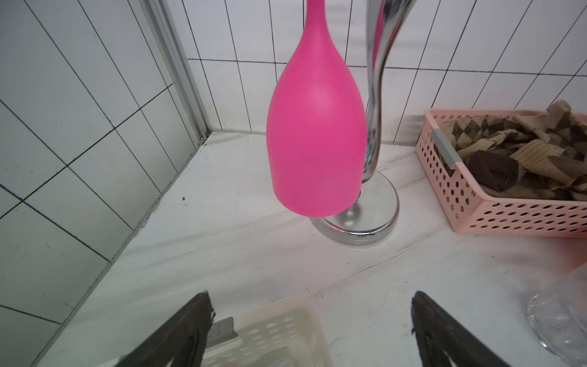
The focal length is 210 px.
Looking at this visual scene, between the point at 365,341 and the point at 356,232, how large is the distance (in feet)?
0.369

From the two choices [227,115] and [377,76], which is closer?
[377,76]

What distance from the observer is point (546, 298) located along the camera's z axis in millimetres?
218

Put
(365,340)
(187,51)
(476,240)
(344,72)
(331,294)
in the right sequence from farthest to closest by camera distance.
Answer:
(187,51) → (476,240) → (331,294) → (365,340) → (344,72)

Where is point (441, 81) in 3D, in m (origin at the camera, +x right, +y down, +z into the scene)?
(0.259, -0.181, 0.387)

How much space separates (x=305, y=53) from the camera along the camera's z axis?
11.4 cm

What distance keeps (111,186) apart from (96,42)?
193mm

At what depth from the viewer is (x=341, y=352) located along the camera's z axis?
0.211 metres

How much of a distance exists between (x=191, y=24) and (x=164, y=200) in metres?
0.304

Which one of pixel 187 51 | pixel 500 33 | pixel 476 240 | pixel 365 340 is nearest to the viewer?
pixel 365 340

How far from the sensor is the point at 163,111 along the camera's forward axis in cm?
41.2

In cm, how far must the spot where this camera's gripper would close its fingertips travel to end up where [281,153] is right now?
8.3

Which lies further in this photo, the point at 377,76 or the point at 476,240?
the point at 476,240

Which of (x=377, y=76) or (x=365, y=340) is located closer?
(x=377, y=76)

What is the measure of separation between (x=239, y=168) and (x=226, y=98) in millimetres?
182

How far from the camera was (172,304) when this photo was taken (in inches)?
9.38

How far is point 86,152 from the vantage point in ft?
0.940

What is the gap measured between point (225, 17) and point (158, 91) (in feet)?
0.602

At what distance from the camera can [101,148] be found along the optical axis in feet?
1.004

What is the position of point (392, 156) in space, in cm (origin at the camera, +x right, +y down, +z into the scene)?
(17.4, -5.1, 40.6)

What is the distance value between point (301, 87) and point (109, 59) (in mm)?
371

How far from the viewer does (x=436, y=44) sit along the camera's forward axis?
1.150 ft

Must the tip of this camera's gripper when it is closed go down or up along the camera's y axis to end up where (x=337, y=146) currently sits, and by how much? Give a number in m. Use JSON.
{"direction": "up", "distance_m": 0.072}

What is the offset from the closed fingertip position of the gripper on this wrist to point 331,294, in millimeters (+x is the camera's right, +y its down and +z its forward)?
(34, 73, 150)

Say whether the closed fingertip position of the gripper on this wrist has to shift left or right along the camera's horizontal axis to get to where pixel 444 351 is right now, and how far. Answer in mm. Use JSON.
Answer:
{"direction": "right", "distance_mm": 48}

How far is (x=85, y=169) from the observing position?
286 millimetres

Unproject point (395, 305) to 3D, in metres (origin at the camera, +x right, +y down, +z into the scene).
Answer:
(0.106, 0.132, 0.239)
